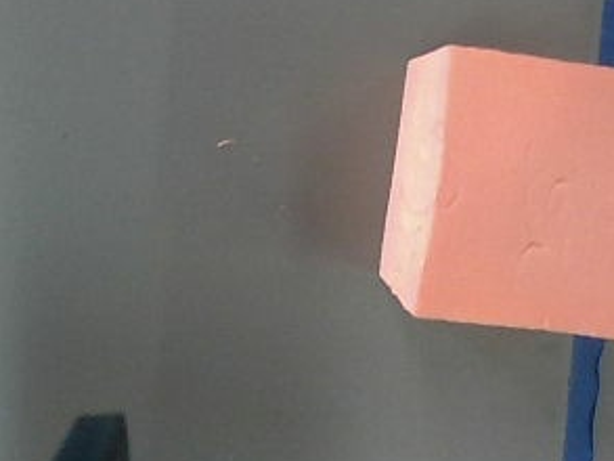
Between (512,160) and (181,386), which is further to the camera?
(181,386)

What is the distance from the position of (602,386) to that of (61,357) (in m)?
0.16

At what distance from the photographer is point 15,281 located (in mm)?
280

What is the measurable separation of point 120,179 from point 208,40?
0.151 feet

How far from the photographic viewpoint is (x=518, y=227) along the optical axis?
223mm

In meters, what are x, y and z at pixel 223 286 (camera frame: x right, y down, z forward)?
(-0.024, 0.016, 0.283)

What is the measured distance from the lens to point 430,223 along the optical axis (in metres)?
0.22

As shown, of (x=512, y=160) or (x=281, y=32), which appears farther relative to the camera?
(x=281, y=32)

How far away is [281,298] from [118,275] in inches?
1.84

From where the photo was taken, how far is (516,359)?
11.42 inches

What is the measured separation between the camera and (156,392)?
0.936 feet

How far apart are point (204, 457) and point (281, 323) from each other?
45 millimetres

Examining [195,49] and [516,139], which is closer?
[516,139]

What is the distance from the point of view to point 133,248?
0.28 meters

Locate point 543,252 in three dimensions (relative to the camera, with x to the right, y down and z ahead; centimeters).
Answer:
(5.4, 0.5, 22.3)

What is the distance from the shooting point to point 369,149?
0.28m

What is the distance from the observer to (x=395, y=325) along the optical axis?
287 mm

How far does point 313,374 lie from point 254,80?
8.6cm

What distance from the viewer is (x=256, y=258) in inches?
11.11

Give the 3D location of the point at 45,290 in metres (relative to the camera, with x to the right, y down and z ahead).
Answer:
(-0.074, 0.017, 0.280)

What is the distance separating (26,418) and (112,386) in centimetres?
2.6
